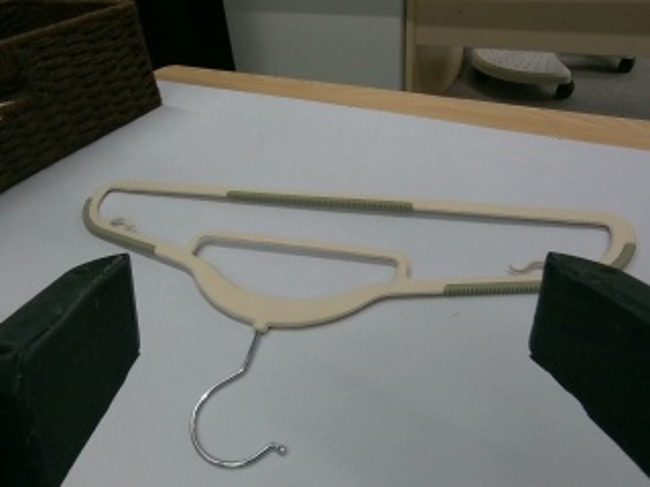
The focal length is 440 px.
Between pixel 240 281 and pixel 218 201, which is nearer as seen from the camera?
pixel 240 281

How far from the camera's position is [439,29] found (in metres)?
1.391

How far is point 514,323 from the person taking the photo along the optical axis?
9.75 inches

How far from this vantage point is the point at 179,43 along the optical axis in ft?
4.320

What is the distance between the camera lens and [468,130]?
0.408 meters

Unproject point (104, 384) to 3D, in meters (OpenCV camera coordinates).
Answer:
(-0.039, 0.025, 0.076)

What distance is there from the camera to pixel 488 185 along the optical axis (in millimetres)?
344

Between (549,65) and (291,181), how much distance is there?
1682 mm

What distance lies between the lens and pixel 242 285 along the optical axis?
28.8cm

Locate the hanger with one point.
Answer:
(301, 309)

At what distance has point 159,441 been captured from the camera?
21.1 centimetres

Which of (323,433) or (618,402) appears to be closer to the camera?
(618,402)

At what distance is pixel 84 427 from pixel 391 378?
0.179m

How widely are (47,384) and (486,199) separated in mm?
316

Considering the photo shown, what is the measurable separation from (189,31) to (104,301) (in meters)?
1.476

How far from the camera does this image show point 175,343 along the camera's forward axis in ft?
0.839

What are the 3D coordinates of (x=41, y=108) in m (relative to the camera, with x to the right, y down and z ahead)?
(-0.276, -0.132, 0.409)

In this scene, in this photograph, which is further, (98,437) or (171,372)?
(171,372)
